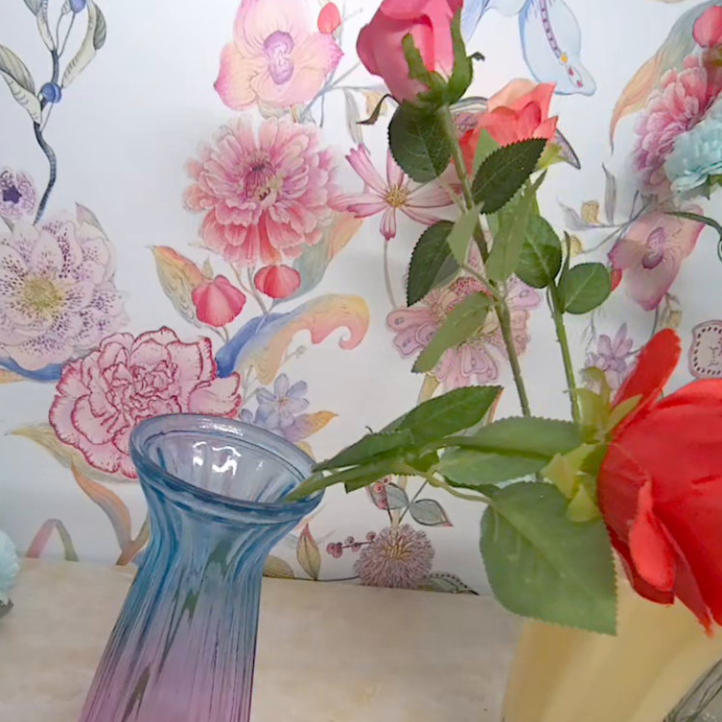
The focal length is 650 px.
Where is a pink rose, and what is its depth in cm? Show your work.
Position in the image: (422, 6)
Edges: (380, 5), (453, 61)
Apparent size = sqrt((453 - 380)**2 + (61 - 5)**2) = 92 px
Physical size ~ 4.5 cm
Distance = focal length * physical size / apparent size = 650 * 4.5 / 92 = 31.8 cm
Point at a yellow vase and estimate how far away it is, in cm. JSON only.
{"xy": [581, 681], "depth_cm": 34.8}
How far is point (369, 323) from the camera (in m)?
0.577
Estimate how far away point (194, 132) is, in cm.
48.4
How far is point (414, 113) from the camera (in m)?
0.339
